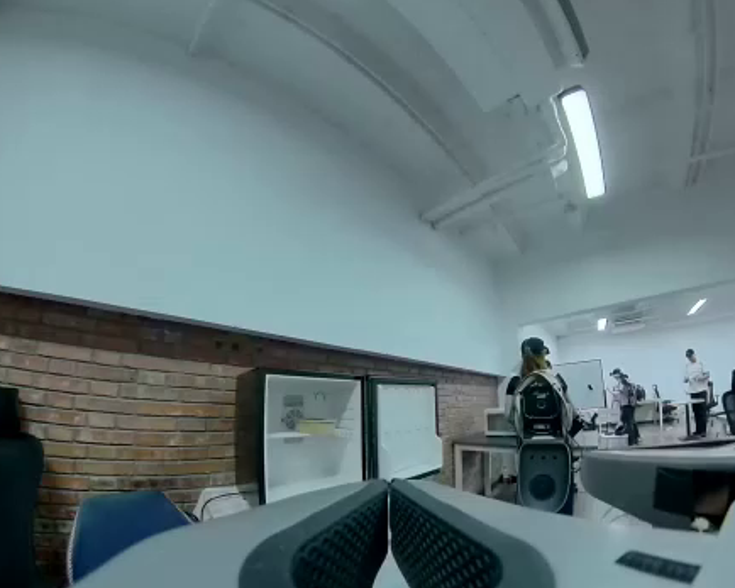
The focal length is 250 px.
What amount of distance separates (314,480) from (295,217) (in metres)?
1.33

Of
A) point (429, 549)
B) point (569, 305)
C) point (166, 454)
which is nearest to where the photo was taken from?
point (429, 549)

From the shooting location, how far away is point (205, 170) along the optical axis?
1.13 m

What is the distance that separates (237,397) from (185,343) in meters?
0.33

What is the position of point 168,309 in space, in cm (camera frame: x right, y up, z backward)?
(-76.6, -2.6, -86.6)

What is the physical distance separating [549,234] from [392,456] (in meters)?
3.58

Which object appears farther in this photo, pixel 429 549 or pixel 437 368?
pixel 437 368

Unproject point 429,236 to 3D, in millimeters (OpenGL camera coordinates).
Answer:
(581, 562, -2438)

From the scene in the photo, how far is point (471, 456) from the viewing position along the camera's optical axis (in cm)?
222.5

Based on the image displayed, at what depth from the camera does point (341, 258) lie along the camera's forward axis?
1569 millimetres

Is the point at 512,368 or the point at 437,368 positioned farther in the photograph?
the point at 512,368

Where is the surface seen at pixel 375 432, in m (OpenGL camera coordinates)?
(0.025, -0.526, -0.875)

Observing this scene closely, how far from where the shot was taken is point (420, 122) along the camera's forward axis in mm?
1853

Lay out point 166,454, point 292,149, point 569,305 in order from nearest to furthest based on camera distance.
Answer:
point 166,454
point 292,149
point 569,305

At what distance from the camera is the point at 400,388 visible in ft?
3.40

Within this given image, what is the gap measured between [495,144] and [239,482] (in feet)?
9.79

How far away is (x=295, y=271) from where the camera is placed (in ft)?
4.33

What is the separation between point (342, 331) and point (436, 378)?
117.1cm

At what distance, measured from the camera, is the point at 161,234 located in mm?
924

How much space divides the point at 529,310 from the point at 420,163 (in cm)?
230.0

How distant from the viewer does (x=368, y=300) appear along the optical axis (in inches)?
63.60

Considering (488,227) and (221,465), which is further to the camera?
(488,227)

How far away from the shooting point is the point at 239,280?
1103mm
